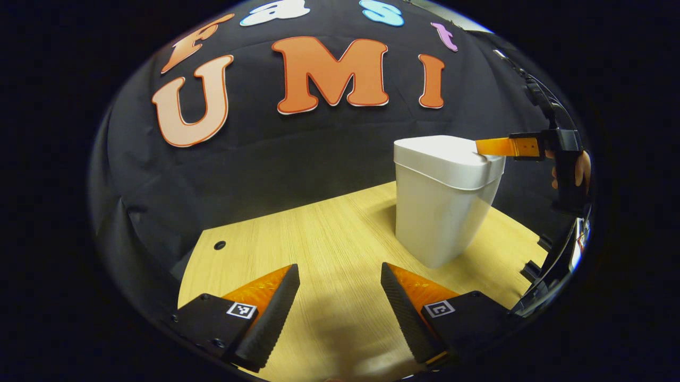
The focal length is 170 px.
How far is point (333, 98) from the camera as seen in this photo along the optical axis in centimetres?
41.0

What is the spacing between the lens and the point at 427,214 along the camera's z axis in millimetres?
300

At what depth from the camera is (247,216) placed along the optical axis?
21.28 inches

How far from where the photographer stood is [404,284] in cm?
10.3

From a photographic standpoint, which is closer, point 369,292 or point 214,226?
point 369,292

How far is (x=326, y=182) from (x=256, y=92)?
1.294ft

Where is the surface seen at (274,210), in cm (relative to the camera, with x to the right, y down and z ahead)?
(-22.8, 6.0, 56.3)

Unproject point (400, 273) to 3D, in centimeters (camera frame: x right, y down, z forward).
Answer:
(4.9, 7.3, 12.0)

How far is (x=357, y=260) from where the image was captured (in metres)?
0.394

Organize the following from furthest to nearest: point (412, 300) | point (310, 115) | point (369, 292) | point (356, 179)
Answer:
point (356, 179), point (310, 115), point (369, 292), point (412, 300)

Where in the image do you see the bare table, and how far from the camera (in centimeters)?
[318,233], 49.0 centimeters

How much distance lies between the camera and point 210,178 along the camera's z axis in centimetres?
41.5

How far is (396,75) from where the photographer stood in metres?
0.410

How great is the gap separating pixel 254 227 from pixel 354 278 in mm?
388

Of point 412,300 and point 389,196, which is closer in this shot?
point 412,300

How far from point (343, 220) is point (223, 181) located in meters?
0.409

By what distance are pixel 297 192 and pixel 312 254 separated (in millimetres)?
242

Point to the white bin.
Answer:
(443, 212)

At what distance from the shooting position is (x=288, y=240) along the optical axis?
1.536 ft
